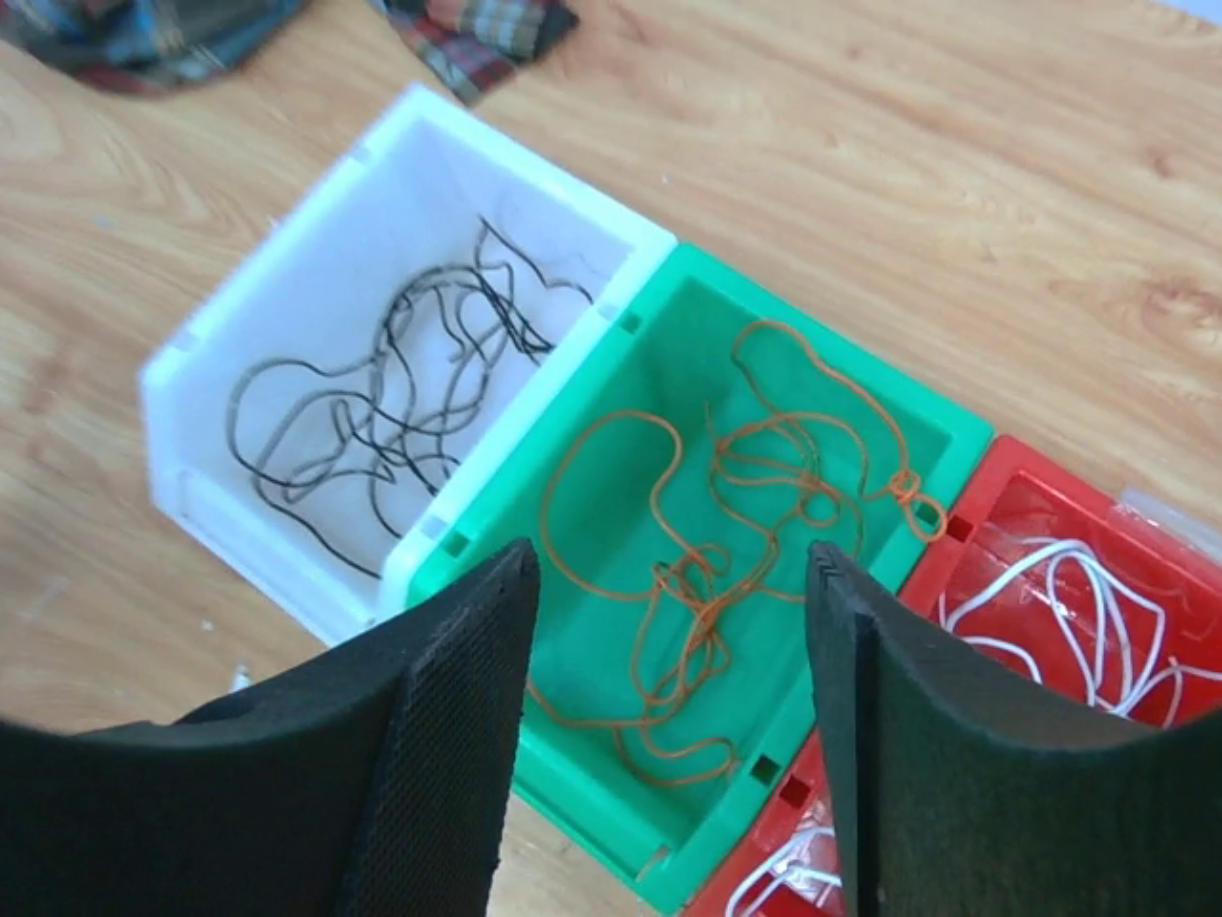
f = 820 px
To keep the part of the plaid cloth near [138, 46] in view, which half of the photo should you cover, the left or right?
right
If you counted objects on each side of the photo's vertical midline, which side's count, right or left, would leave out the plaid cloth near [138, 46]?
right
